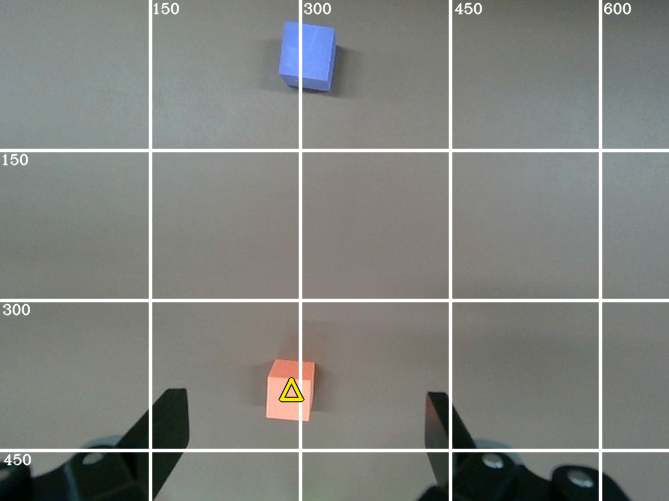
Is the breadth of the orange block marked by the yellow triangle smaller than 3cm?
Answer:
no
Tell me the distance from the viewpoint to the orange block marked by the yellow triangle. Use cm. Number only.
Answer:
56.1
